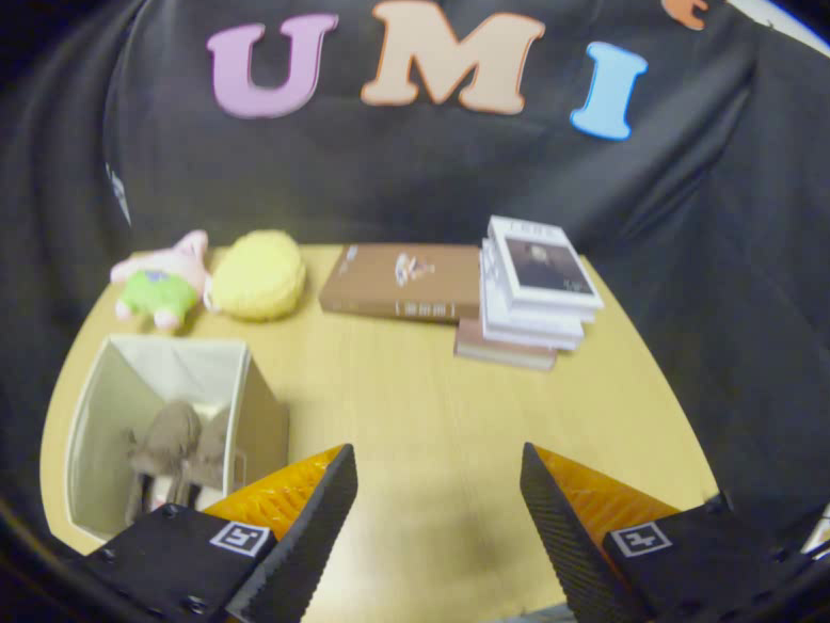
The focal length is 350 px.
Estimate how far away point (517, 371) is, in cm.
54.4
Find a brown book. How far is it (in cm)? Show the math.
Position in the image: (413, 282)
Edge pixels: (327, 280), (479, 284)
Size in the image = √((479 - 327)² + (284 - 280)²) = 152 px
True size ≈ 26.2 cm
Distance = focal length · true size / size in the image = 350 · 26.2 / 152 = 60.3 cm
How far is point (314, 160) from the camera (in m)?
0.69
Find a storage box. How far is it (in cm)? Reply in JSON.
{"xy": [213, 358], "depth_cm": 29.8}
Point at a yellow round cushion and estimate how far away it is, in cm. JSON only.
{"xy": [256, 284], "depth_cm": 47.1}
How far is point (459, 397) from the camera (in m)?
0.49
